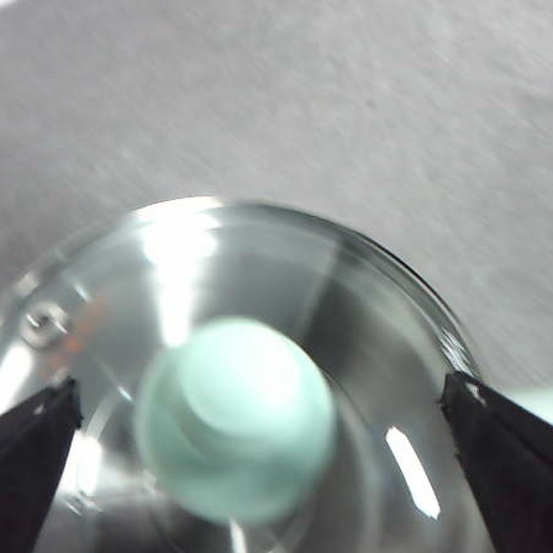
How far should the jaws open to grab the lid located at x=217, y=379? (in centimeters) My estimate is 4.6 cm.
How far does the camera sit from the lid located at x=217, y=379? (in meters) I'd say 0.122 m.
